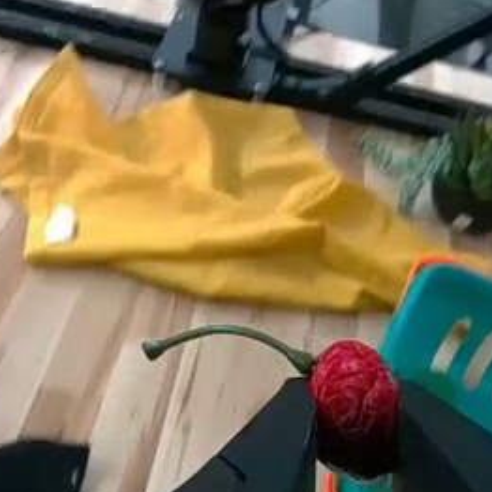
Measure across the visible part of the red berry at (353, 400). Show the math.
Physical size ≈ 2.3 cm
Edge pixels: (353, 338), (353, 476)
Apparent size = 476 - 338 = 138 px
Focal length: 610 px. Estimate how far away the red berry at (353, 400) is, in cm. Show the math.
Depth = focal length * physical size / apparent size = 610 * 2.3 / 138 = 10.2 cm
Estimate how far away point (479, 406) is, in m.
0.481
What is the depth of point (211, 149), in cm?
57.1
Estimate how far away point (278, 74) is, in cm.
68.1
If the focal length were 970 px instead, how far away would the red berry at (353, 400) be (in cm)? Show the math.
Depth = focal length * physical size / apparent size = 970 * 2.3 / 138 = 16.2 cm
